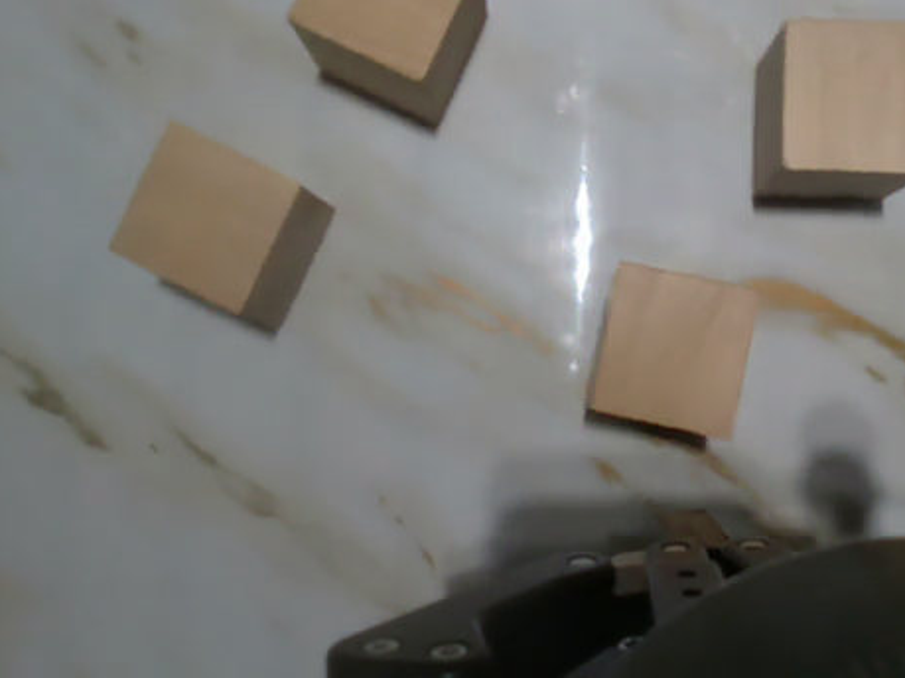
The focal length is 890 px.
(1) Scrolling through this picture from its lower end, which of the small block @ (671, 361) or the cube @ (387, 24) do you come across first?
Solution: the small block
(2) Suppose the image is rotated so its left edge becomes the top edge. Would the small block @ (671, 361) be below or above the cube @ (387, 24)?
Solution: below
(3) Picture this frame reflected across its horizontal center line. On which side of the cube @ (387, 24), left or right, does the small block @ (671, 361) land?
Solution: right
